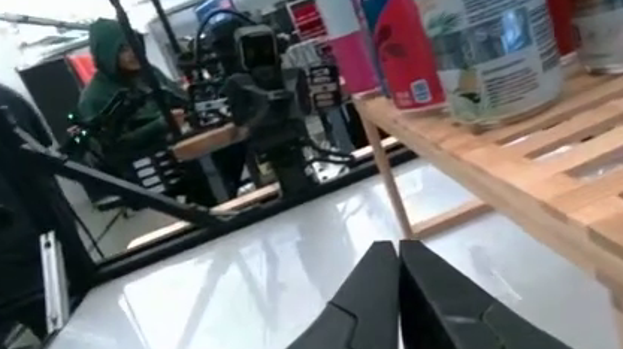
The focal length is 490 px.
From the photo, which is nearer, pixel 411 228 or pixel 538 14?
pixel 538 14

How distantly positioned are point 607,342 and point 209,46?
20.88 inches

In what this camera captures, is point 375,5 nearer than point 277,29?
Yes

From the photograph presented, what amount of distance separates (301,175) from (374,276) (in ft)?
2.190

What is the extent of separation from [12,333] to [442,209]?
61.9cm

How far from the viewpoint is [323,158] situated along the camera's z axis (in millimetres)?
776

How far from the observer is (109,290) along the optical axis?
28.18 inches

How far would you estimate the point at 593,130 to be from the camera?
172 mm

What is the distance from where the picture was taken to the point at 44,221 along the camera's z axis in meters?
0.744

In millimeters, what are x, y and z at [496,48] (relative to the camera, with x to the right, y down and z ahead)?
(79, -54, 200)

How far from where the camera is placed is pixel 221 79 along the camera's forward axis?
0.598 m

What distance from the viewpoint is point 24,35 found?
3837 millimetres

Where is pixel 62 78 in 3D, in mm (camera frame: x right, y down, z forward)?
(-1518, -589, 3091)

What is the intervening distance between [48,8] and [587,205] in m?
4.484

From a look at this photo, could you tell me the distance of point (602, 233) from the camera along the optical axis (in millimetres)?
113

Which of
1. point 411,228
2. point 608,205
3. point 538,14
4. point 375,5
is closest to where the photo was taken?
point 608,205

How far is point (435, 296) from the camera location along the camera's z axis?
7.5cm

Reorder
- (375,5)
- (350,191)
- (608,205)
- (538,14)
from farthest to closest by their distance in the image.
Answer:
(350,191) → (375,5) → (538,14) → (608,205)

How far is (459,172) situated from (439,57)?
0.055 meters

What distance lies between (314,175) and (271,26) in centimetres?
24.6

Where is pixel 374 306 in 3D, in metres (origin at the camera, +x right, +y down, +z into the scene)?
(0.010, 0.020, 0.071)

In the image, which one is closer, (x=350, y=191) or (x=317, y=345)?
(x=317, y=345)

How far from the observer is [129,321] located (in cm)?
58.2
